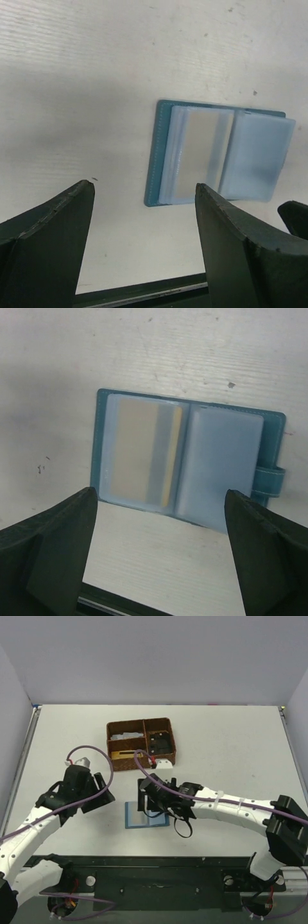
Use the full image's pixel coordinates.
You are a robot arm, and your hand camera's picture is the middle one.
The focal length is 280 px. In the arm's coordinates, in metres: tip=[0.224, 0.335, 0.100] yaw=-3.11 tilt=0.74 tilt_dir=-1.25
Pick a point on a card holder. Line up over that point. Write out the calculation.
Card holder: pixel (190, 456)
Spot straight below the gripper: (186, 467)
Gap right in the picture: about 0.003 m
Gap up in the picture: about 0.009 m
Picture right, in the arm's axes = (cos(yaw), sin(yaw)) = (cos(-3.11), sin(-3.11)) = (-1.000, -0.032)
Picture up, in the arm's axes = (-sin(yaw), cos(yaw)) = (0.032, -1.000)
Move = gap right * picture right + gap up * picture up = 0.003 * (-1.000, -0.032) + 0.009 * (0.032, -1.000) = (-0.003, -0.009) m
Target = tip + move = (0.224, 0.335) + (-0.003, -0.009) = (0.221, 0.326) m
Length of the move = sqrt((-0.003)^2 + (-0.009)^2) = 0.009 m
Lined up before the move (within 0.02 m)? 0.009 < 0.02, so yes
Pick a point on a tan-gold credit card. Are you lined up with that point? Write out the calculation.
Tan-gold credit card: pixel (142, 452)
Spot straight below the gripper: (186, 467)
Gap right in the picture: about -0.038 m
Gap up in the picture: about 0.010 m
Picture right, in the arm's axes = (cos(yaw), sin(yaw)) = (cos(-3.11), sin(-3.11)) = (-1.000, -0.032)
Picture up, in the arm's axes = (-sin(yaw), cos(yaw)) = (0.032, -1.000)
Move = gap right * picture right + gap up * picture up = -0.038 * (-1.000, -0.032) + 0.010 * (0.032, -1.000) = (0.038, -0.009) m
Target = tip + move = (0.224, 0.335) + (0.038, -0.009) = (0.262, 0.326) m
Length of the move = sqrt(0.038^2 + (-0.009)^2) = 0.039 m
Lined up (within 0.02 m)? 0.039 >= 0.02, so no
